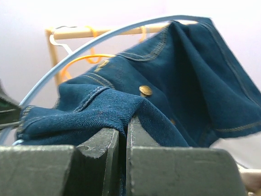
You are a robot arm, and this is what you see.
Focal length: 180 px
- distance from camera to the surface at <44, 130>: 0.131 metres
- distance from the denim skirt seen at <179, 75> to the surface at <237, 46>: 0.526 metres
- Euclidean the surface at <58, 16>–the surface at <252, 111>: 0.639 metres
